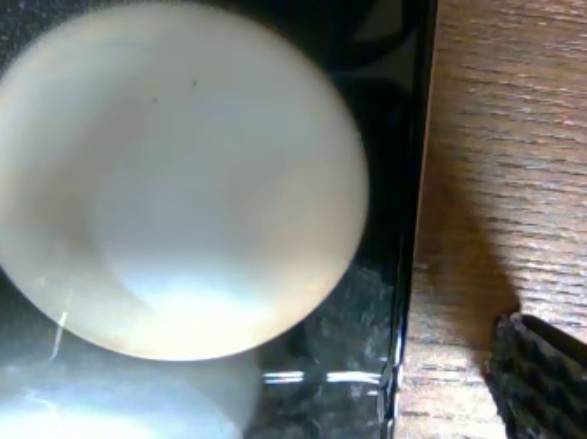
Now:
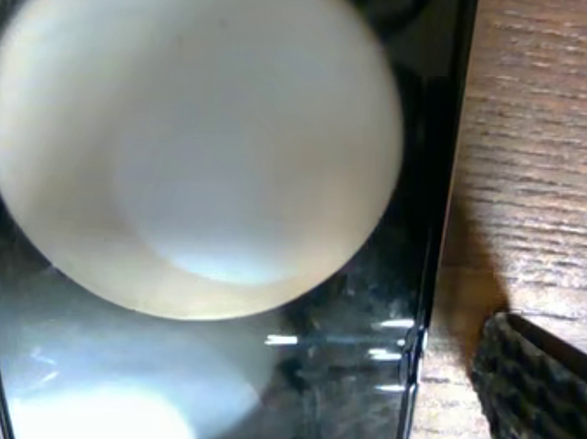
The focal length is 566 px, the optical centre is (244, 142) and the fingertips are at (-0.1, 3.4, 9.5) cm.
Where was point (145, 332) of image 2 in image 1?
[128, 373]
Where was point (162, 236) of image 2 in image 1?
[139, 279]
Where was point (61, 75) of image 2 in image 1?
[44, 132]
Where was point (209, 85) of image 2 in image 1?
[183, 140]
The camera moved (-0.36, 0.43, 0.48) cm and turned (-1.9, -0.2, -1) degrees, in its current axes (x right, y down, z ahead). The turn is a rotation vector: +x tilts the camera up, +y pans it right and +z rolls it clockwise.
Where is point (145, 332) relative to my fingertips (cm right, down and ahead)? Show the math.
Match in image 1: (128, 373)
Lens distortion: small
Without the rotation = (128, 373) rotated by (1.9, 0.2, 1) degrees = (128, 349)
Disparity in x = 128 - 145 = -17 px
Pixels from centre = 128 - 244 = -116 px
Depth = (focal length * move right - pixels from centre * move ahead) / disparity = (566 * (-0.36) - (-116) * 0.48) / (-17) = (-203.76 - (-55.68)) / (-17) = -148.08 / (-17) = 8.7 cm
Right of the camera = (x - centre x) * depth / focal length = (145 - 244) * 8.7 / 566 = -1.5 cm
Down from the camera = (y - centre y) * depth / focal length = (332 - 142) * 8.7 / 566 = 2.9 cm
From the fingertips = (right, down, depth) - fingertips = (-1.5, 2.9, 8.7) - (-0.1, 3.4, 9.5) = (-1.4, -0.5, -0.8) cm
Between the fingers? yes
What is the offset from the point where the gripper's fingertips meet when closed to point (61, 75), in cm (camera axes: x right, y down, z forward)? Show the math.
Match in image 1: (44, 132)
Lens distortion: small
Without the rotation = (44, 132) rotated by (1.9, 0.2, 1) degrees = (46, 110)
Disparity in y = 110 - 75 = 35 px
Pixels from centre = 110 - 142 = -32 px
Depth = (focal length * move down - pixels from centre * move ahead) / disparity = (566 * 0.43 - (-32) * 0.48) / 35 = (243.38 - (-15.36)) / 35 = 258.74 / 35 = 7.4 cm
Right of the camera = (x - centre x) * depth / focal length = (61 - 244) * 7.4 / 566 = -2.4 cm
Down from the camera = (y - centre y) * depth / focal length = (75 - 142) * 7.4 / 566 = -0.9 cm
From the fingertips = (right, down, depth) - fingertips = (-2.4, -0.9, 7.4) - (-0.1, 3.4, 9.5) = (-2.3, -4.3, -2.1) cm
Between the fingers? no
